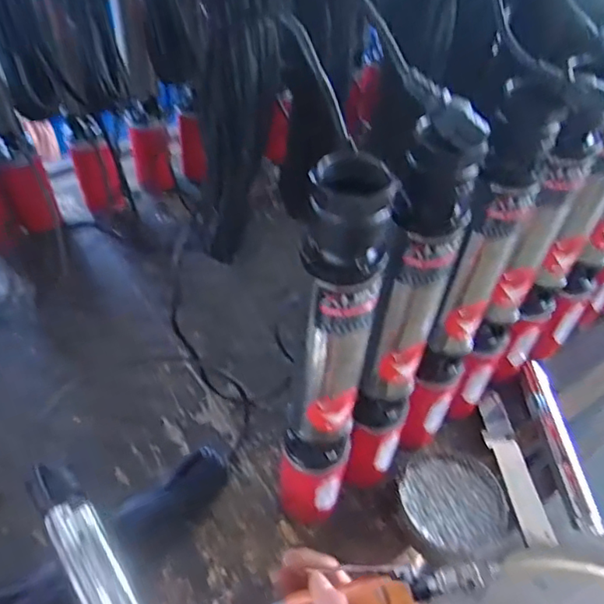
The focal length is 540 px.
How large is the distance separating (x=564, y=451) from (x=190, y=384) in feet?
1.88

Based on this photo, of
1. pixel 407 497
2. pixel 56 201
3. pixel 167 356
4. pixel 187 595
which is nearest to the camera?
pixel 187 595

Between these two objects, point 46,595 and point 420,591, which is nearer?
point 420,591

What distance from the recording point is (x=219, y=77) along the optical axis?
0.41 m

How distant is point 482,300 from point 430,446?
283 millimetres

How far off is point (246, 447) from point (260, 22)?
57.1 cm

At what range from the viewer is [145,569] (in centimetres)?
66.0

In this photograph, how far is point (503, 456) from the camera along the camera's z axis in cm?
79.4

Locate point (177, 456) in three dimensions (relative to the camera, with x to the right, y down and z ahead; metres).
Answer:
(-0.178, 0.220, 0.773)

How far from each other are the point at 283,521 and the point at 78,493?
264mm

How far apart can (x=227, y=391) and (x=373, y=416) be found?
0.972 ft

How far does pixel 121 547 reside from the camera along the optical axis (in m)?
0.65

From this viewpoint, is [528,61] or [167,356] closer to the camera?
[528,61]

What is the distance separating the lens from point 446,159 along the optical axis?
14.96 inches

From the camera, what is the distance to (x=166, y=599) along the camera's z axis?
0.65 m

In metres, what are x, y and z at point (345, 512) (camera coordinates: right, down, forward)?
(0.060, 0.286, 0.738)

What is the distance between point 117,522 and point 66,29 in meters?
0.60

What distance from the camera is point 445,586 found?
44.0cm

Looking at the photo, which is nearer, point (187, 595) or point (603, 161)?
point (603, 161)

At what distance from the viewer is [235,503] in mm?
737

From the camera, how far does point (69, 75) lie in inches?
26.94

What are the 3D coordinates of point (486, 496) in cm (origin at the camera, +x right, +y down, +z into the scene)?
(25.3, 26.5, 74.1)

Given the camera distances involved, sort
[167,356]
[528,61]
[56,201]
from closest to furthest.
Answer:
[528,61], [167,356], [56,201]
